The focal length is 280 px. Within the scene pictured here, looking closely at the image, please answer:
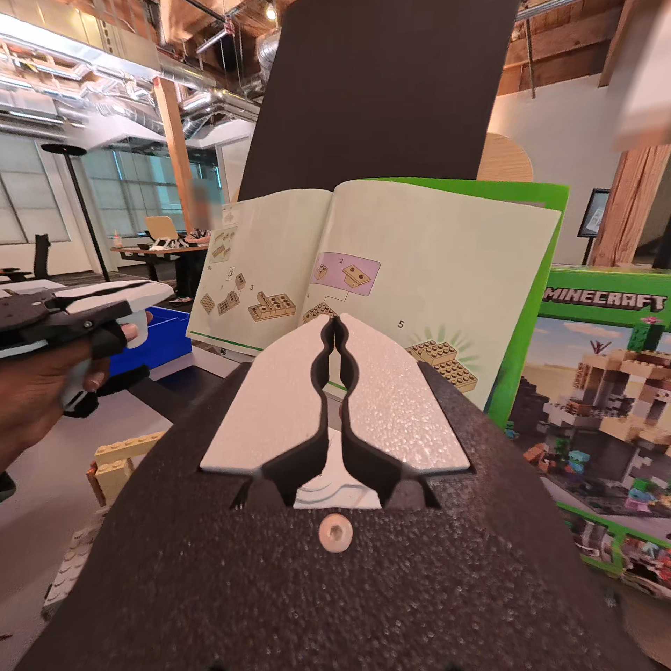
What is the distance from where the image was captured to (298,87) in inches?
12.97

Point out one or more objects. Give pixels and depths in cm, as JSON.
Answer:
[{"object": "black board", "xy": [381, 91], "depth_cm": 26.6}, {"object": "green set box", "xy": [599, 417], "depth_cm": 23.0}, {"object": "tan brick assembly", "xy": [117, 466], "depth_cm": 19.2}]

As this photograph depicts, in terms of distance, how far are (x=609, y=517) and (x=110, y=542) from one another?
35.8 cm

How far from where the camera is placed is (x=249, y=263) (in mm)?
312

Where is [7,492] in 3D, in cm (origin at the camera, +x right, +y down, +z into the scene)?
(-26.8, 12.9, 23.0)

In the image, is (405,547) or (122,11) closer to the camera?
(405,547)

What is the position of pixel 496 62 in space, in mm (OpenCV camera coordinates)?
(124, -211, 217)

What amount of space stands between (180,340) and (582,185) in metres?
6.402

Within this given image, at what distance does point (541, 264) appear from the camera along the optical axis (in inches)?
7.47

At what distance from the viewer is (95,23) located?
2673mm

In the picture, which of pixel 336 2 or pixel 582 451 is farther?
pixel 336 2

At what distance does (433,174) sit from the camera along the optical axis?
0.228m

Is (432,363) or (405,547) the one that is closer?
(405,547)

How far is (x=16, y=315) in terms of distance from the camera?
0.216 metres

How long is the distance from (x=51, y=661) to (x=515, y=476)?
0.276ft

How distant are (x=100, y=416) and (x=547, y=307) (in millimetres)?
664

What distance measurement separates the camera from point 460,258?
0.670ft

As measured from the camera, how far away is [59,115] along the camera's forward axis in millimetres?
4595
